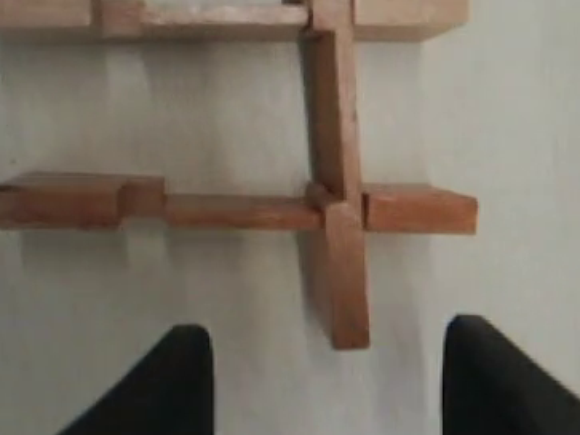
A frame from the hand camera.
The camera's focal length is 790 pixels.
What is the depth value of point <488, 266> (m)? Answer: 0.154 m or so.
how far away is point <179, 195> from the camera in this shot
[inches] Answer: Estimated at 5.6 in.
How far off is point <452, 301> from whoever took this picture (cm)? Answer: About 15.4 cm.
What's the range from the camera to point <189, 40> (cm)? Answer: Roughly 14.1 cm from the viewpoint.
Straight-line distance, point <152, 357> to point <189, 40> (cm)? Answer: Close to 6.2 cm.
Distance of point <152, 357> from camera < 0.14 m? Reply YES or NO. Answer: YES
